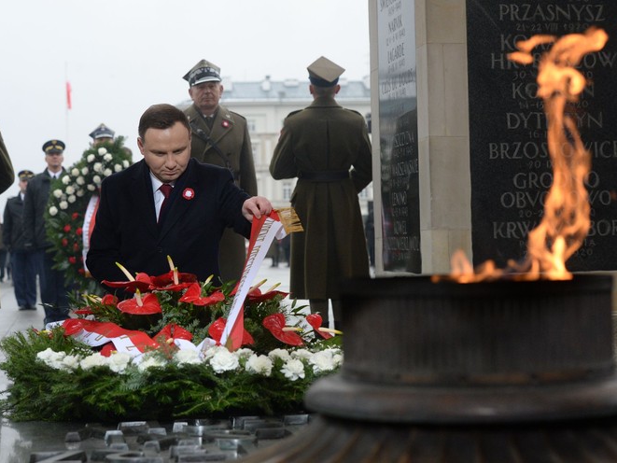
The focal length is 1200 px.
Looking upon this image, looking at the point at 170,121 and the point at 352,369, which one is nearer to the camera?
the point at 352,369

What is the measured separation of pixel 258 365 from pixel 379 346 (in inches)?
93.5

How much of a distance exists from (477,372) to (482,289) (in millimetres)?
186

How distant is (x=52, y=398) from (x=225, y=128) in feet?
17.3

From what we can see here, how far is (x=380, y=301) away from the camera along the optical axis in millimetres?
2804

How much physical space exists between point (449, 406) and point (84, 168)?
10176 mm

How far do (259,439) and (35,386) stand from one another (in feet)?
4.47

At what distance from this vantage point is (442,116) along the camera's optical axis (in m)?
7.10

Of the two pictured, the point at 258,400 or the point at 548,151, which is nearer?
the point at 258,400

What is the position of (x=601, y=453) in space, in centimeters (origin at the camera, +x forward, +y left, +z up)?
(269, -65, -49)

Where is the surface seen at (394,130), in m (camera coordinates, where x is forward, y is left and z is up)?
(7.96, -0.57, 0.67)

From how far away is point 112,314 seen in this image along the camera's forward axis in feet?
18.4

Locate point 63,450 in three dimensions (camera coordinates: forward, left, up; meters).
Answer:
(4.37, 0.89, -0.80)

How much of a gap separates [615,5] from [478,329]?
5.03 meters

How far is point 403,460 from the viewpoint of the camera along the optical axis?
2.66m

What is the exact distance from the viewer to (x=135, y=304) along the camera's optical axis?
17.8 ft

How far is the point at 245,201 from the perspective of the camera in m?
5.65

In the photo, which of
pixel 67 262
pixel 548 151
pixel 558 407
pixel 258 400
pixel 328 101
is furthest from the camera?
pixel 67 262

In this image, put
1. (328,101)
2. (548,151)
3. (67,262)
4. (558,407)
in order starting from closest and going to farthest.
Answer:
(558,407) → (548,151) → (328,101) → (67,262)

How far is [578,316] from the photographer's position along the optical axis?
9.11 ft

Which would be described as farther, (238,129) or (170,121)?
(238,129)

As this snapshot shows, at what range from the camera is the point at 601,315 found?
2.84 metres

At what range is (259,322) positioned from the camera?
18.7 ft
